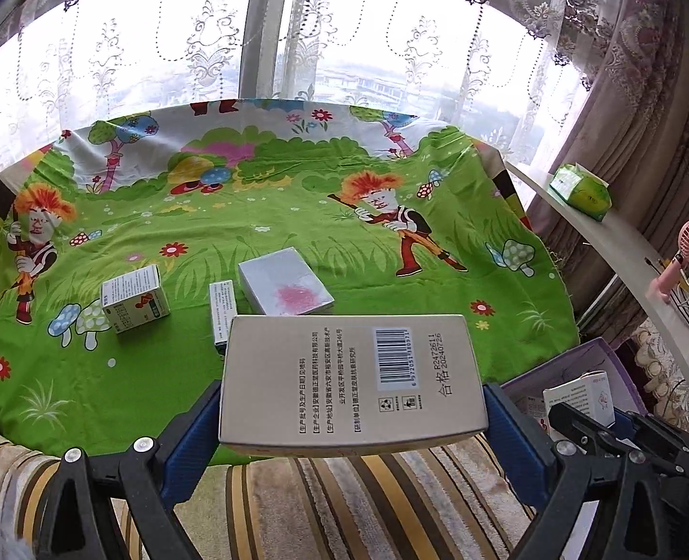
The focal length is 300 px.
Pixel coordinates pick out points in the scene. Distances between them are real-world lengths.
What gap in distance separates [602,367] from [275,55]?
868 mm

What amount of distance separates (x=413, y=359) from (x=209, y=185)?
496 mm

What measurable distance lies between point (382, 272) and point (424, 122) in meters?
0.430

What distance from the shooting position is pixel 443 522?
11.1cm

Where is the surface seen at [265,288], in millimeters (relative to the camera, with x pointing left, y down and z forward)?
(74, 8, 270)

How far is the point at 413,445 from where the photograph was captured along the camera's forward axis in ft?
0.284

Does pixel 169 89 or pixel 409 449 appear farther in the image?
pixel 169 89

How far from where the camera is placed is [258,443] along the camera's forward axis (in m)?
0.080

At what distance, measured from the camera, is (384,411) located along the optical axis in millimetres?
89

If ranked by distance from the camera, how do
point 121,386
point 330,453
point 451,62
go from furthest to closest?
point 451,62 → point 121,386 → point 330,453

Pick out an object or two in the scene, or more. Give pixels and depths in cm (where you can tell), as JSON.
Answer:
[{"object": "tan carton", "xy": [352, 383], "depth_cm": 9.5}, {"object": "green cartoon cloth", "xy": [312, 215], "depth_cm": 44.2}, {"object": "shelf", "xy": [613, 254]}]

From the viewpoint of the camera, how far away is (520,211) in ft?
1.368

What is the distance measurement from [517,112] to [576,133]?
24.0 centimetres

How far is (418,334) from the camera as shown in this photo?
0.355 feet

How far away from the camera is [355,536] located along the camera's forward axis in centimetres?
10.5

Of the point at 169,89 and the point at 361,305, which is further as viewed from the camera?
the point at 169,89

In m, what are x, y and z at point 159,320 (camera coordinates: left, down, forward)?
(0.193, 0.039, 0.263)

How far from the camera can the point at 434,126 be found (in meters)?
0.557
